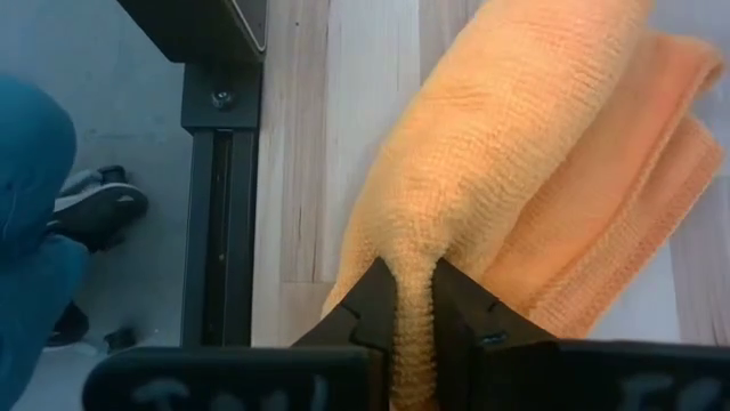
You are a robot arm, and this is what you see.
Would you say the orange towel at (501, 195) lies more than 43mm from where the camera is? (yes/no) yes
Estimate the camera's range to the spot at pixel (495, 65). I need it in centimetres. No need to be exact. approx. 10cm
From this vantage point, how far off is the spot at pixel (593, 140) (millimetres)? approx. 113mm
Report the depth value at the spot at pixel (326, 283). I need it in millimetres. approx. 104mm
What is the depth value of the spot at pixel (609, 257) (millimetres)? approx. 110mm
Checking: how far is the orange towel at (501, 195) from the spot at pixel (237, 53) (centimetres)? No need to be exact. approx. 8cm
